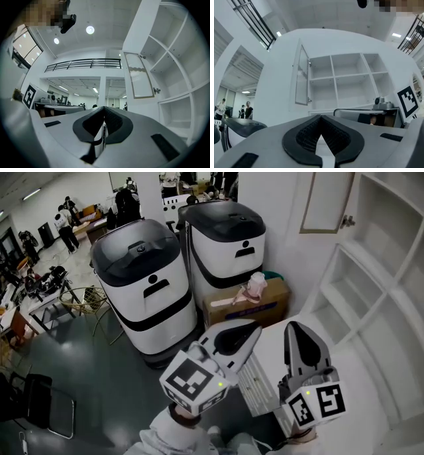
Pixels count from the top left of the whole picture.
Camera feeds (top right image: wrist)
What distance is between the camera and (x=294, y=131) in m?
0.06

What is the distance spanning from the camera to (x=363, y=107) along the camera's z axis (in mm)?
534

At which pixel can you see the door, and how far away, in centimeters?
[302, 76], 55.6 centimeters

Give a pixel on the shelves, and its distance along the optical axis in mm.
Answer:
(353,77), 695 mm

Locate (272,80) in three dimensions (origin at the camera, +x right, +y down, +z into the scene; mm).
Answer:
(-887, -73, 1132)

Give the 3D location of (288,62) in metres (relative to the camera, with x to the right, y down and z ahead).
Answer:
(-0.597, -0.417, 1.212)

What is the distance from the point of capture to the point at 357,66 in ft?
2.90

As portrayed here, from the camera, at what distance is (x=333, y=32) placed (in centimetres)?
140.7

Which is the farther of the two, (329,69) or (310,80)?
(329,69)

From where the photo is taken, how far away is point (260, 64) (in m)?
1.40

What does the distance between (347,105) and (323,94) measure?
33.6 centimetres

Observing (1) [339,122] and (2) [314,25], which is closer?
(1) [339,122]

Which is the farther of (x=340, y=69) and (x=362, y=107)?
(x=340, y=69)

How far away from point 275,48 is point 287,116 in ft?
5.87

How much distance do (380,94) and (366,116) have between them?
3.166 feet

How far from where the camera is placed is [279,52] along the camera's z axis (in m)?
1.44

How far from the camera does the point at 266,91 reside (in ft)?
3.51

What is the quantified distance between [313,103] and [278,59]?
4.184 feet

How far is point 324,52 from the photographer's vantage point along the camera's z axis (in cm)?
116.0
